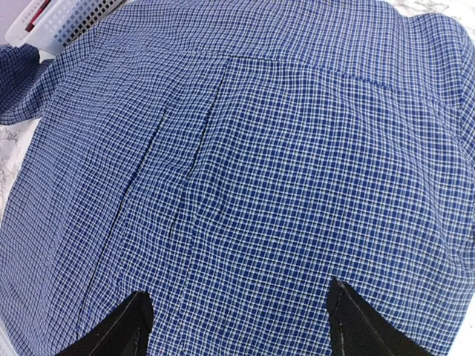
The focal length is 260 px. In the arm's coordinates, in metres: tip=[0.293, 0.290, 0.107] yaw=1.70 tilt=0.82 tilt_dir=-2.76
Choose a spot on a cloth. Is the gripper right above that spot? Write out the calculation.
Cloth: at (231, 155)
Spot straight below the gripper: (265, 285)
Gap right in the picture ≈ -0.024 m
Gap up in the picture ≈ 0.106 m
Picture right, in the arm's axes = (cos(yaw), sin(yaw)) = (cos(1.70), sin(1.70)) = (-0.129, 0.992)
Picture up, in the arm's axes = (-sin(yaw), cos(yaw)) = (-0.992, -0.129)
Move = gap right × picture right + gap up × picture up = -0.024 × (-0.129, 0.992) + 0.106 × (-0.992, -0.129) = (-0.102, -0.037) m
Goal = tip + move = (0.293, 0.290) + (-0.102, -0.037) = (0.191, 0.253) m
Distance to move = √((-0.102)² + (-0.037)²) = 0.109 m
Lined up (within 0.02 m)? 0.109 ≥ 0.02, so no
